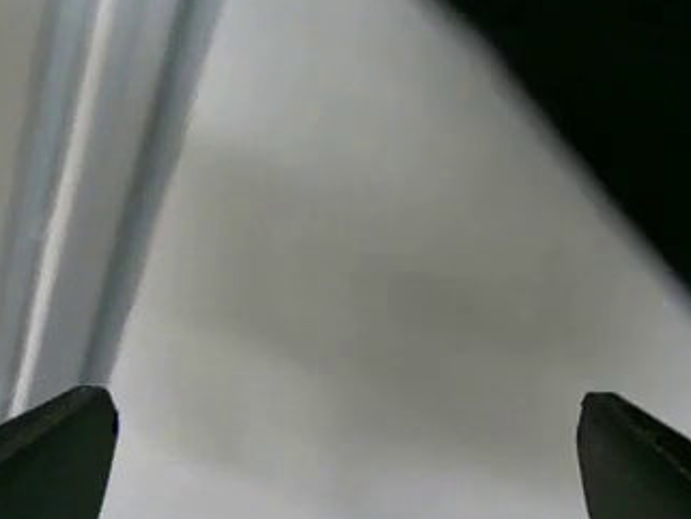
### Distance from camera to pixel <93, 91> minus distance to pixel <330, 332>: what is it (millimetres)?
37 millimeters.

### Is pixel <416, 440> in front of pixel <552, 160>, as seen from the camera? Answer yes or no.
No.

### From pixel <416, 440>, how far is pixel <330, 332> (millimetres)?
35 millimeters.

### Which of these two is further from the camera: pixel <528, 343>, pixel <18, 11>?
Pixel <18, 11>.

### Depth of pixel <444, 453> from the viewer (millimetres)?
210 millimeters.

